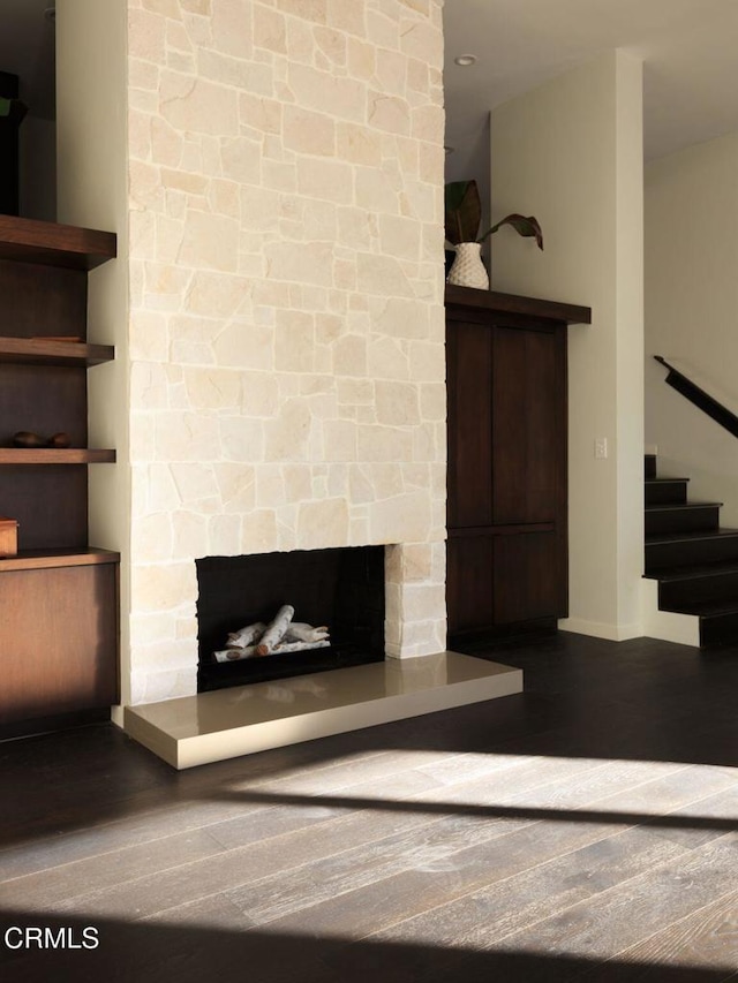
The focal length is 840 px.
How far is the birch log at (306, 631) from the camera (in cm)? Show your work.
Endpoints: (284, 635), (329, 635)
Actual size ~ 21.9 cm
Apparent size = 329 - 284 = 45 px
Depth = focal length * actual size / apparent size = 840 * 21.9 / 45 = 408.8 cm
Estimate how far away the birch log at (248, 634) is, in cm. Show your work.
Endpoints: (225, 645), (266, 628)
Actual size ~ 20.8 cm
Apparent size = sqrt((266 - 225)**2 + (645 - 628)**2) = 44 px
Depth = focal length * actual size / apparent size = 840 * 20.8 / 44 = 397.1 cm
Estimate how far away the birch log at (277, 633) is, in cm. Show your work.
Endpoints: (290, 605), (261, 655)
Actual size ~ 27.6 cm
Apparent size = sqrt((290 - 261)**2 + (655 - 605)**2) = 58 px
Depth = focal length * actual size / apparent size = 840 * 27.6 / 58 = 399.7 cm
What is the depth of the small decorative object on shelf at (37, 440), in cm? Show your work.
Endpoints: (11, 440), (71, 441)
Actual size ~ 23.7 cm
Apparent size = sqrt((71 - 11)**2 + (441 - 440)**2) = 60 px
Depth = focal length * actual size / apparent size = 840 * 23.7 / 60 = 331.8 cm
